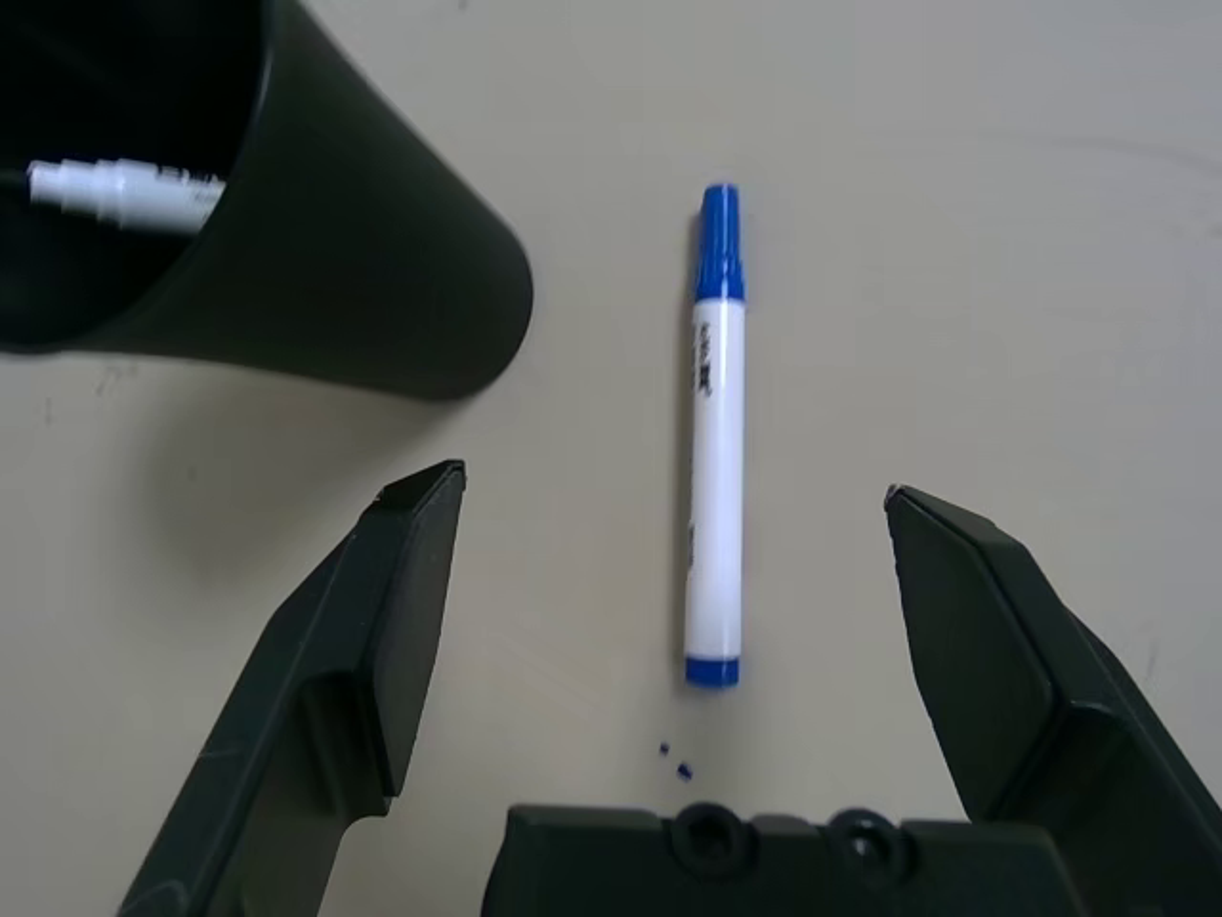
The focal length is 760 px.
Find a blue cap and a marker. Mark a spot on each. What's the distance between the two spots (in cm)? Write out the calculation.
Blue cap: at (718, 272), depth: about 19.6 cm
Marker: at (718, 316), depth: about 19.6 cm
Difference across the image: about 1.1 cm
Depth difference = 19.6 - 19.6 = 0.0 cm
Straight-line distance = sqrt(difference across the image^2 + depth difference^2) = sqrt(1.1^2 + 0.0^2) = 1.1 cm
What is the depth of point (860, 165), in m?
0.194
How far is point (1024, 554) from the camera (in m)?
0.101
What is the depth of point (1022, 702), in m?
0.087
